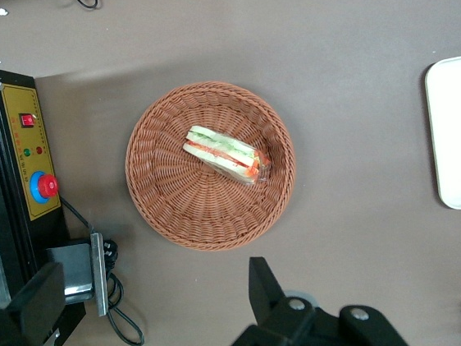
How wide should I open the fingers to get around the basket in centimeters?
29.4 centimetres
